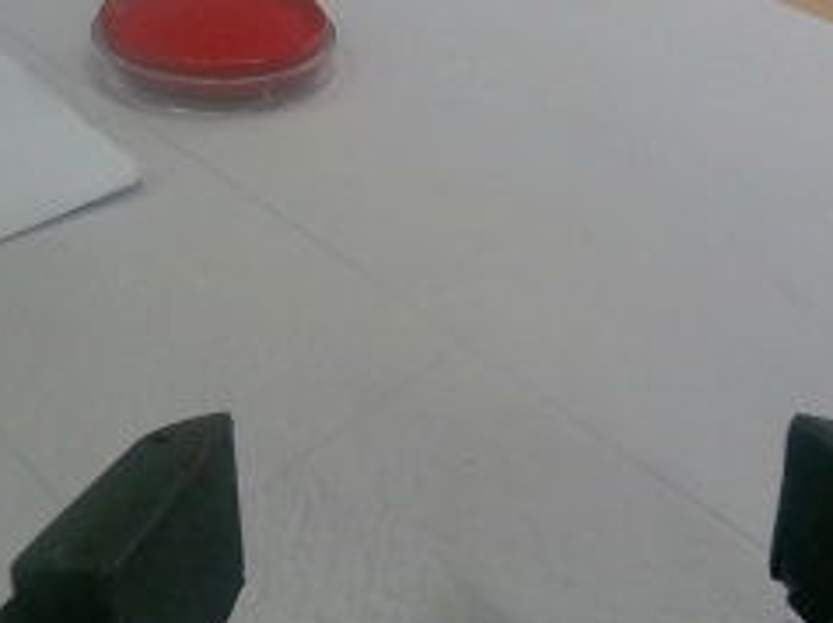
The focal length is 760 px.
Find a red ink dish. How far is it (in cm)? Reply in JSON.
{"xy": [201, 54], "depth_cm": 24.0}
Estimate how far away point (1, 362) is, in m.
0.165
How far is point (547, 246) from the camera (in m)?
0.213
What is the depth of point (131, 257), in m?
0.192
